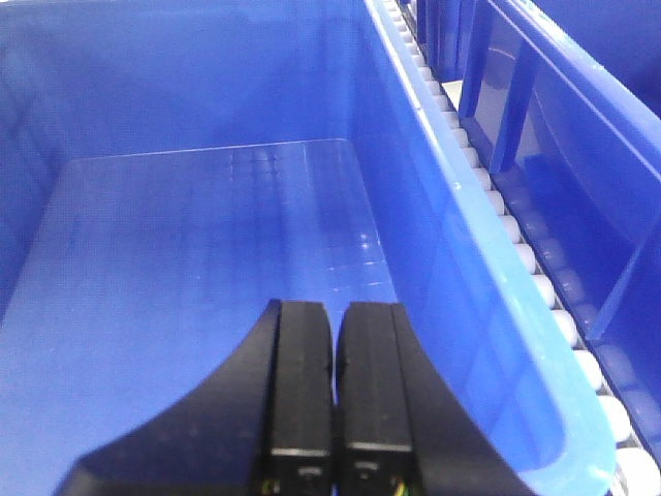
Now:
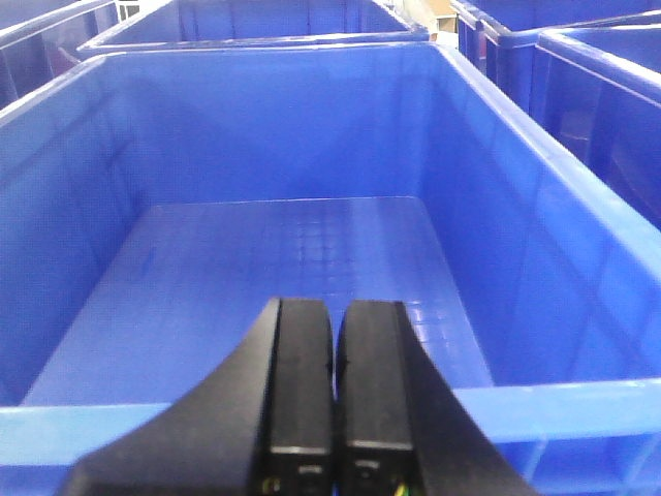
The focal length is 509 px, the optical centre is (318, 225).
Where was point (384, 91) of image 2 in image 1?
[307, 34]
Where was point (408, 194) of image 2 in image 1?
[338, 137]
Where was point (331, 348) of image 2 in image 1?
on the gripper
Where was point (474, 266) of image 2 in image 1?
[396, 236]
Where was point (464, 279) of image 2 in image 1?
[388, 242]
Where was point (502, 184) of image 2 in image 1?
[417, 181]
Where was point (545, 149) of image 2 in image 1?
[453, 169]
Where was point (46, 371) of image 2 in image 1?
out of view
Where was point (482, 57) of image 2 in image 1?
out of view
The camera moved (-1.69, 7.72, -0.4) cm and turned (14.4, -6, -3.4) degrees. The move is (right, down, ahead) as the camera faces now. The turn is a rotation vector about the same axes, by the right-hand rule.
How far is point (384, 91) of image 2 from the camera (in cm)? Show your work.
Match in image 1: (307, 34)
Lens distortion: small
Corrected for the turn = (307, 34) rotated by (-14.4, 6, 3.4) degrees = (367, 171)
Shift in y = 171 − 91 = 80 px
Pixels from centre = 171 − 225 = -54 px
Depth = (focal length × move down − pixels from centre × move ahead) / shift = (509 × 7.72 − (-54) × (-0.4)) / 80 = (3929.48 − 21.6) / 80 = 3907.88 / 80 = 48.8 cm
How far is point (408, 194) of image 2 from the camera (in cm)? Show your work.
Match in image 1: (338, 137)
Lens distortion: small
Corrected for the turn = (338, 137) rotated by (-14.4, 6, 3.4) degrees = (393, 269)
Shift in y = 269 − 194 = 75 px
Pixels from centre = 269 − 225 = 44 px
Depth = (focal length × move down − pixels from centre × move ahead) / shift = (509 × 7.72 − 44 × (-0.4)) / 75 = (3929.48 − (-17.6)) / 75 = 3947.08 / 75 = 52.6 cm
